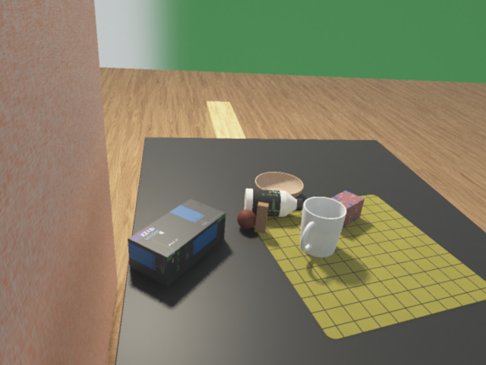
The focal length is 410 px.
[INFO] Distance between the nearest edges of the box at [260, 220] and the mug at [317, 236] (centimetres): 7.6 cm
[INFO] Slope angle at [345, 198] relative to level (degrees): 0°
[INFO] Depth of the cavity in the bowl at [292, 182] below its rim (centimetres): 3.4 cm
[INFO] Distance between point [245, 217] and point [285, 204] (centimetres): 10.7 cm
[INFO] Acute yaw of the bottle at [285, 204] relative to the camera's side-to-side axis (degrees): 2°
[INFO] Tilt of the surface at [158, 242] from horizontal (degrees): 0°
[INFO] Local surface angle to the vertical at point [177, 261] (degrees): 0°
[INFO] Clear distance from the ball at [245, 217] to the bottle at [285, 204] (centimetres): 0.9 cm
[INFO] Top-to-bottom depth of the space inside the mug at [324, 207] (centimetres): 9.2 cm
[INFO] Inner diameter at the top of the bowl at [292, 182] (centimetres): 12.2 cm
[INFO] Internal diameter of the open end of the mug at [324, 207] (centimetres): 8.4 cm
